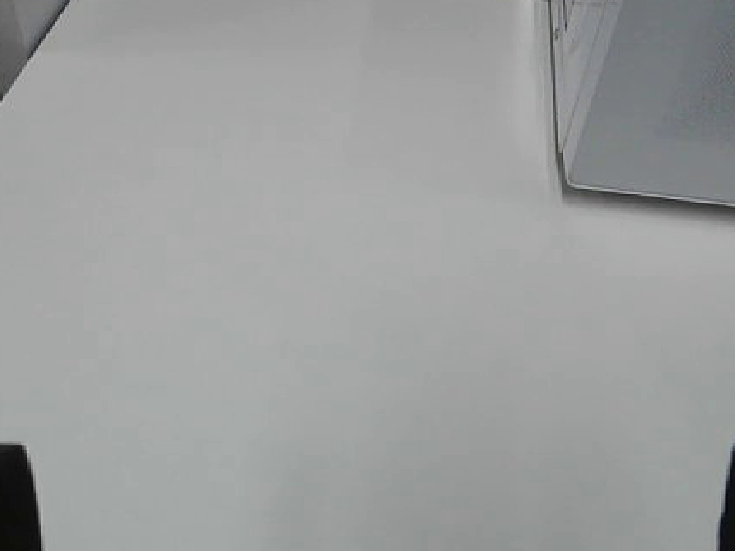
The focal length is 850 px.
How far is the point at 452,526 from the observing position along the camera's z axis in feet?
1.238

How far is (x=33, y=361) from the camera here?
42.8 cm

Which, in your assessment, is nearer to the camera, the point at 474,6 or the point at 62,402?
the point at 62,402

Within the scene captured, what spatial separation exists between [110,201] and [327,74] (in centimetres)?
18.4

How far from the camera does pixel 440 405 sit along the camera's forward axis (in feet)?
1.378

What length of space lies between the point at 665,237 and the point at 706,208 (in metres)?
0.041

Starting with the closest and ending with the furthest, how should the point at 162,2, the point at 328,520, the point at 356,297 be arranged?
the point at 328,520 < the point at 356,297 < the point at 162,2

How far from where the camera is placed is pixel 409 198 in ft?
1.710

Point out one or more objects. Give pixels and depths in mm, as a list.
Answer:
- table (318,335): 447 mm

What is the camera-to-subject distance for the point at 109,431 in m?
0.403

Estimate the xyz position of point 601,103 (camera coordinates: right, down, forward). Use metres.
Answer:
(0.129, -0.095, 0.467)

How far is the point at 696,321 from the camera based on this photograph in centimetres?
46.1

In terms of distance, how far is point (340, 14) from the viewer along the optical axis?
655 millimetres

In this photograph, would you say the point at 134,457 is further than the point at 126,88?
No

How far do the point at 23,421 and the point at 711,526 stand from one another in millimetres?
321

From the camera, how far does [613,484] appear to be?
15.52 inches

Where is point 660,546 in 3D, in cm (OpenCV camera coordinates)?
(13.0, 12.0, 37.5)

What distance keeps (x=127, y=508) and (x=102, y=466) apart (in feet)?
0.086
